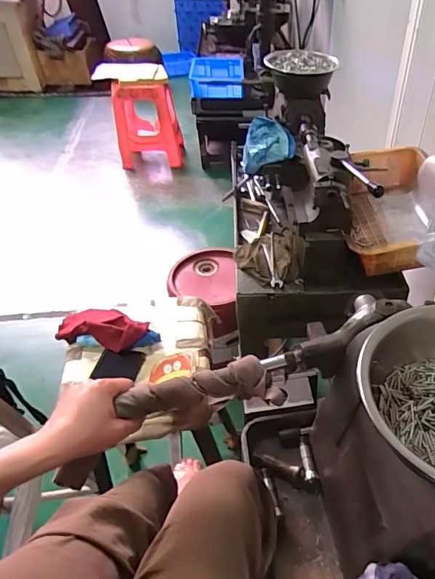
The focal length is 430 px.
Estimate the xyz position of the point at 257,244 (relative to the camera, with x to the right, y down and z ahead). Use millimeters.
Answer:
(104, -101, 993)

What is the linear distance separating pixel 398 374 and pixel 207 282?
1130 millimetres

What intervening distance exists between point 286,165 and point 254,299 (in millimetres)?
318

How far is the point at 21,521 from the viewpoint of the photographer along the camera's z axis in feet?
2.702

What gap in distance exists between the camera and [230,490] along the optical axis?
48.0 cm

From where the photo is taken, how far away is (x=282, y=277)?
0.909m

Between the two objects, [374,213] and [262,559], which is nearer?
[262,559]

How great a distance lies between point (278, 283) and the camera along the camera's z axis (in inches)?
35.49

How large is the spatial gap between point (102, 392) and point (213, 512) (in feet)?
0.576

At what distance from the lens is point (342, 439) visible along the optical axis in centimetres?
49.7

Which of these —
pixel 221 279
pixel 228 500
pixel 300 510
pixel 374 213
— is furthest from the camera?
pixel 221 279

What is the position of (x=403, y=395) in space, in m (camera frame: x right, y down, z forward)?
(0.178, 0.101, 0.374)

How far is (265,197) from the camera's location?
124.2 centimetres

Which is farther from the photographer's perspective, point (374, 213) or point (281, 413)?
point (374, 213)

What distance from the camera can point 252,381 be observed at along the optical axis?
47.9cm

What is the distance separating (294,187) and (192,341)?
1.402ft

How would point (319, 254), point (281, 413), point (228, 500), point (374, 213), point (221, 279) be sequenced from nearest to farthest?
point (228, 500)
point (281, 413)
point (319, 254)
point (374, 213)
point (221, 279)

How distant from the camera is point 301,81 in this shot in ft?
3.330

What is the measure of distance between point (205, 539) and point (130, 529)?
0.201 m

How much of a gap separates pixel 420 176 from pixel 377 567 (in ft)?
3.307

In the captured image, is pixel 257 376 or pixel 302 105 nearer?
pixel 257 376

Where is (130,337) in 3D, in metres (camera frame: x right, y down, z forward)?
(-0.147, 0.092, 0.832)

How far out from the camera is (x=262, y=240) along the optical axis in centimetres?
99.7
